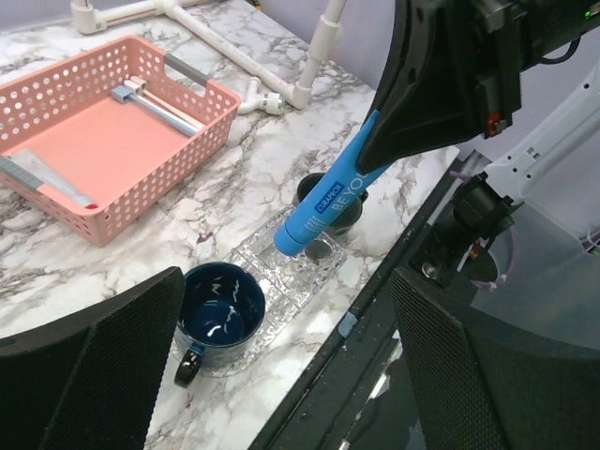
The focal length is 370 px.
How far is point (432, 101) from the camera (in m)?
0.214
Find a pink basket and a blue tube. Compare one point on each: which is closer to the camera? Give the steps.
Pink basket: pixel (124, 157), depth ≈ 52.6 cm
Blue tube: pixel (342, 183), depth ≈ 27.1 cm
Comparison: 27.1 < 52.6
Closer to the camera: blue tube
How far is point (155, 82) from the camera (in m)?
0.597
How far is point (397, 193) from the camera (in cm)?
67.0
